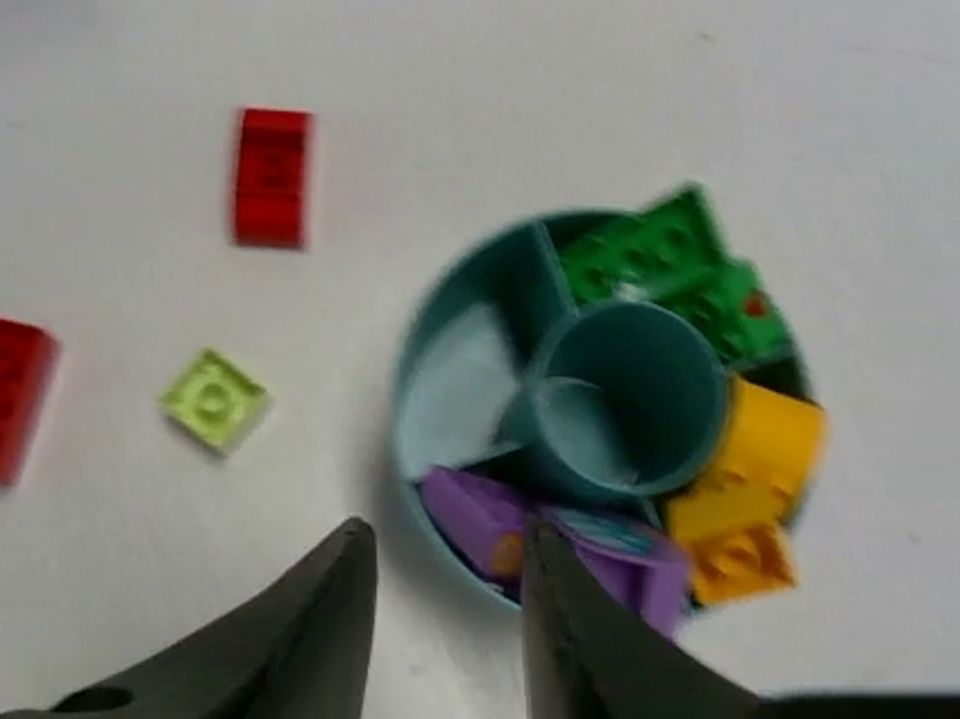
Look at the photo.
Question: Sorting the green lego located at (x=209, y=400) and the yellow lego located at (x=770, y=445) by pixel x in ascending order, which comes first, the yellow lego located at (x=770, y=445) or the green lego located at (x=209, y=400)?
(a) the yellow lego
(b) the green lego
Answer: b

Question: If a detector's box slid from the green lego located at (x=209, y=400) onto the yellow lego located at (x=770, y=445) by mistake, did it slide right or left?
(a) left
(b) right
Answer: b

